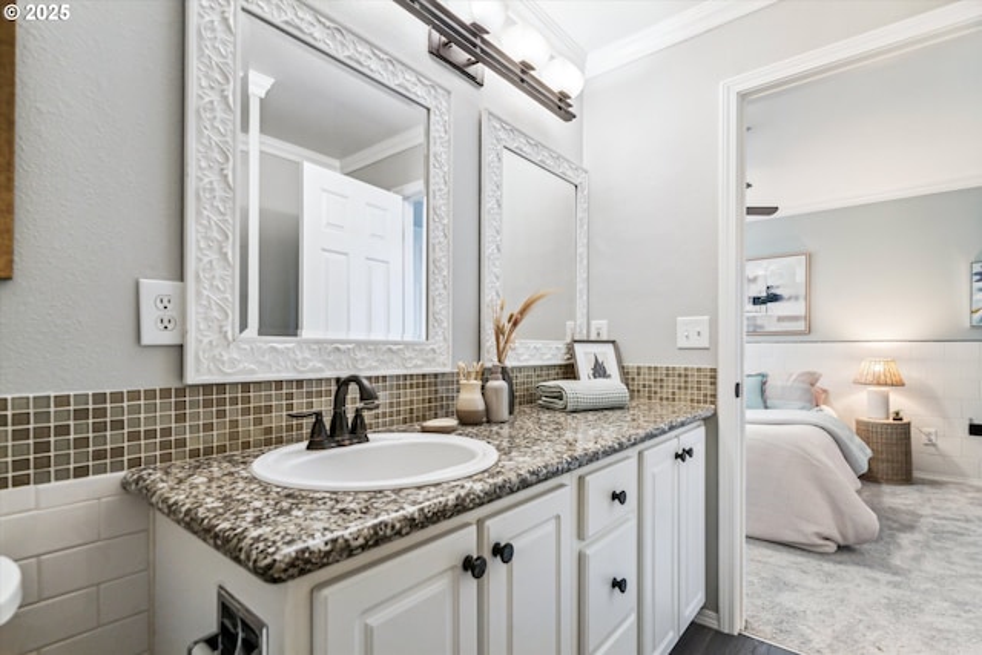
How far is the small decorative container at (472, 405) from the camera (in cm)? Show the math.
Opposite edges: (470, 380), (470, 425)
Actual size: about 13.2 cm
Size in the image = 425 - 380 = 45 px
Focal length: about 480 px
Depth = focal length * actual size / size in the image = 480 * 13.2 / 45 = 140.8 cm
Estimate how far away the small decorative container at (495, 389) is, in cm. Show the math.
Opposite edges: (495, 363), (496, 423)
Actual size: about 18.2 cm
Size in the image = sqrt((496 - 495)^2 + (423 - 363)^2) = 60 px
Depth = focal length * actual size / size in the image = 480 * 18.2 / 60 = 145.6 cm
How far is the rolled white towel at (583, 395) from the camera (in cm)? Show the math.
Opposite edges: (537, 396), (629, 394)
Actual size: about 33.5 cm
Size in the image = sqrt((629 - 537)^2 + (396 - 394)^2) = 92 px
Depth = focal length * actual size / size in the image = 480 * 33.5 / 92 = 174.8 cm
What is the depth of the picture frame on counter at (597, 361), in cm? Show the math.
Opposite edges: (572, 361), (621, 361)
Actual size: about 20.4 cm
Size in the image = 621 - 572 = 49 px
Depth = focal length * actual size / size in the image = 480 * 20.4 / 49 = 199.8 cm
